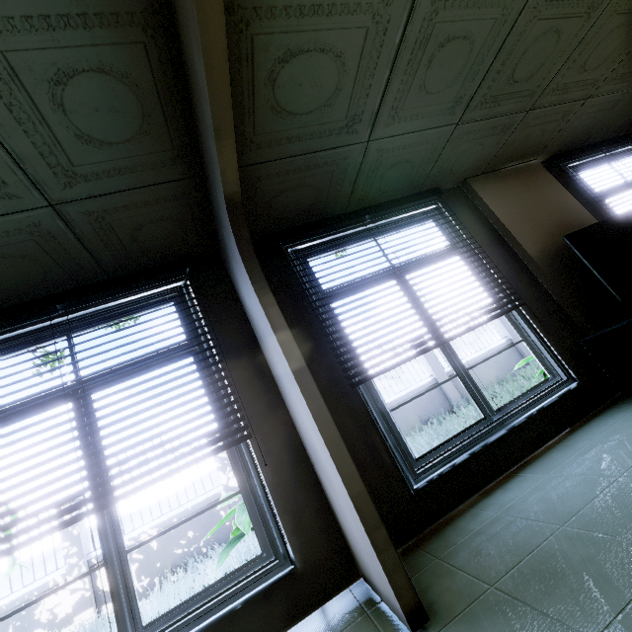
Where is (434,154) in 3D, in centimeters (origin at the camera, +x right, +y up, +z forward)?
(121, 164, 321)

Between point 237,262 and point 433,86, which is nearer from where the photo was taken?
point 237,262

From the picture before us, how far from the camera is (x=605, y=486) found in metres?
1.73

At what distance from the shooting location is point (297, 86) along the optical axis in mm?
1971

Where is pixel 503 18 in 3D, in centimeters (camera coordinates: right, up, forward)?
(131, 208, 221)

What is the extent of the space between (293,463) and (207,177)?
211cm

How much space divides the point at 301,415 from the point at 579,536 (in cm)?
148

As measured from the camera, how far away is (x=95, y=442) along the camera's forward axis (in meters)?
2.15

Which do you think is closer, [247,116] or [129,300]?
[247,116]

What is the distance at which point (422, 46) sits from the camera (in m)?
2.12

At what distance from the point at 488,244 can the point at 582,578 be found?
316 centimetres

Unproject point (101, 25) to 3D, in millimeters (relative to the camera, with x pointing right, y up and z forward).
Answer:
(-922, 1248, 1356)

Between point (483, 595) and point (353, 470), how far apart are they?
748 millimetres

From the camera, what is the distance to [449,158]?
3391 millimetres

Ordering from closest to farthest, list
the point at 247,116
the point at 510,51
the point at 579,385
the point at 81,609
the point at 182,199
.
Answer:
the point at 247,116 < the point at 182,199 < the point at 510,51 < the point at 579,385 < the point at 81,609

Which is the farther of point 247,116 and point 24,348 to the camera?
point 24,348

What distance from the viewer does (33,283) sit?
7.73ft

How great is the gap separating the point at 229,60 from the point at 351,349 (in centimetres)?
212

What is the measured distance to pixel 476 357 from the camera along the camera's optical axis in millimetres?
10172

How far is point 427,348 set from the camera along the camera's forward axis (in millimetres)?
2895

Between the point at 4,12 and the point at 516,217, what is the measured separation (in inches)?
172

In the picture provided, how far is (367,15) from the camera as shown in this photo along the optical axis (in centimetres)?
180

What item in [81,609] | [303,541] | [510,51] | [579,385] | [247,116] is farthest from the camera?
[81,609]
